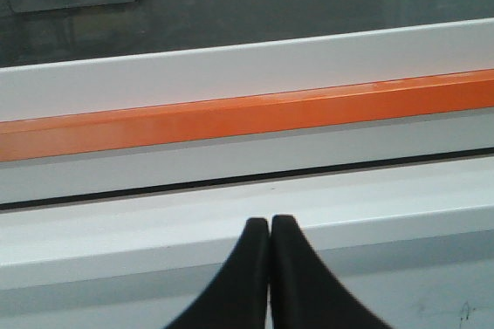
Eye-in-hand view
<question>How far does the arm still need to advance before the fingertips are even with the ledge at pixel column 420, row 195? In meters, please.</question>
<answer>0.159</answer>
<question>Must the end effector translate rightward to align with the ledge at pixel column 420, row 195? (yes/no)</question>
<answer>Yes</answer>
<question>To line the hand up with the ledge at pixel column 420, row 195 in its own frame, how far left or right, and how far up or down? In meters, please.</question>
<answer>right: 0.107, down: 0.075</answer>
